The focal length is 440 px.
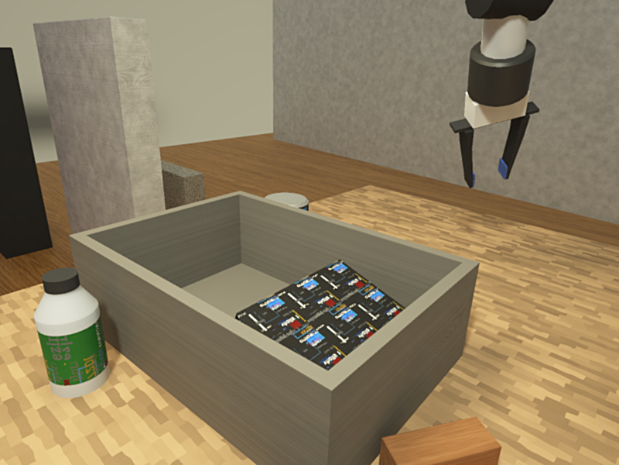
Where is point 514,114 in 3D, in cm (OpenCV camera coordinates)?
(27.5, -15.8, 58.8)

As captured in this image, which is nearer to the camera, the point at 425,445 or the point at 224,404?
the point at 425,445

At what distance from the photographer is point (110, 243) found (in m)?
0.531

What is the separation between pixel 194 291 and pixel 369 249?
0.260 m

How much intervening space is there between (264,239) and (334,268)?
19.0 centimetres

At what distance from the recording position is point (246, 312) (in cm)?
40.9

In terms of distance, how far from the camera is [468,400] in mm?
443

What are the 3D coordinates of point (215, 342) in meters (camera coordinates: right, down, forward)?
(-0.076, 0.090, 0.356)

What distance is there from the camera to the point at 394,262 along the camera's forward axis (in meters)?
0.520

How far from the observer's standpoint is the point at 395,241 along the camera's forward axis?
0.514 m

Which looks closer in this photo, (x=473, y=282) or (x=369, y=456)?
(x=369, y=456)

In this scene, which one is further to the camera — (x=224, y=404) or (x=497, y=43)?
(x=497, y=43)

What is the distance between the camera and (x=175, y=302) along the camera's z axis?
0.382 m

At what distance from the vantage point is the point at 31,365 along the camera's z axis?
1.554 feet

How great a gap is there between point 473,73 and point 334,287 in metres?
0.322

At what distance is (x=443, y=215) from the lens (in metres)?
0.975

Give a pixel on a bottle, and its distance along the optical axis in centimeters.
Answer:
(71, 335), 40.8 centimeters

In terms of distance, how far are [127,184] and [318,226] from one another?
4.551ft
